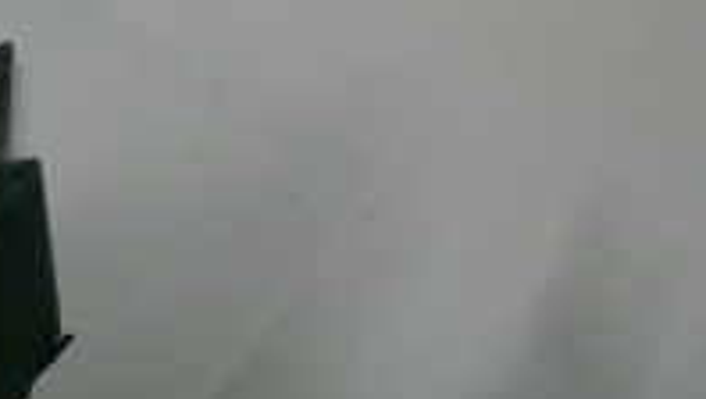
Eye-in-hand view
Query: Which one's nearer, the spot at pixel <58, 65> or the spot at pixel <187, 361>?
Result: the spot at pixel <187, 361>
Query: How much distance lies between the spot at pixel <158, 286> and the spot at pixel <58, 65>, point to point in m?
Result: 0.057 m
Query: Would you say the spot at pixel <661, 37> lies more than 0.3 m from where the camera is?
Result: no
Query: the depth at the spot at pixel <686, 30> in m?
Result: 0.190 m
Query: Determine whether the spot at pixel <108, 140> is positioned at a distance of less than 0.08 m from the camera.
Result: no
